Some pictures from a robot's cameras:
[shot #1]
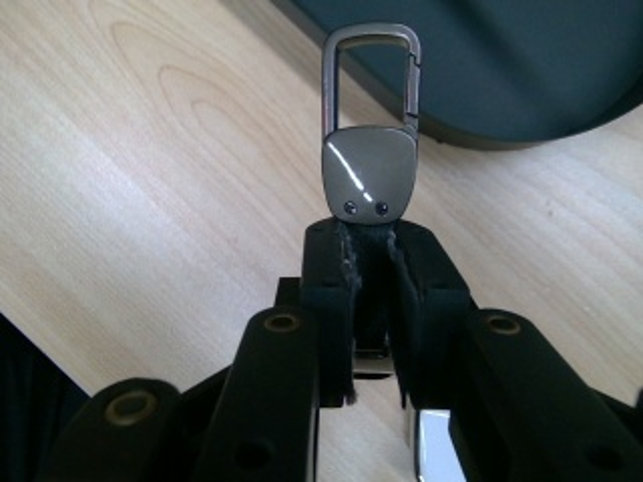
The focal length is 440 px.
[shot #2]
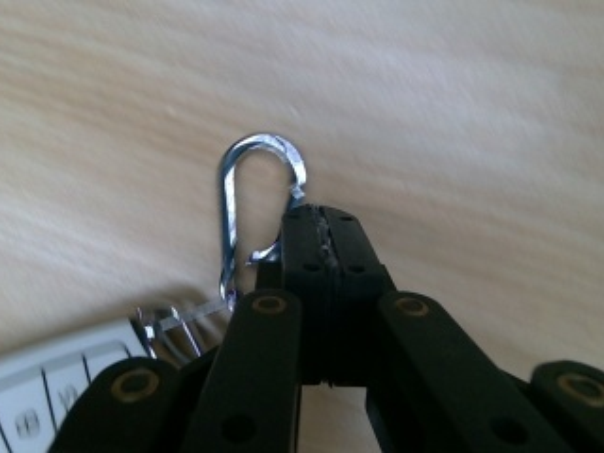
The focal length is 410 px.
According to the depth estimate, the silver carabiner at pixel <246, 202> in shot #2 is 0.11 metres from the camera.
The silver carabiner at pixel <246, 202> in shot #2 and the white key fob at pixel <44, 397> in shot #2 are 0.07 metres apart.
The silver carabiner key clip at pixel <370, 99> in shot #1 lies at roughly 0.20 metres from the camera.
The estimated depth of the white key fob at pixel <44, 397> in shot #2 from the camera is 0.09 metres.
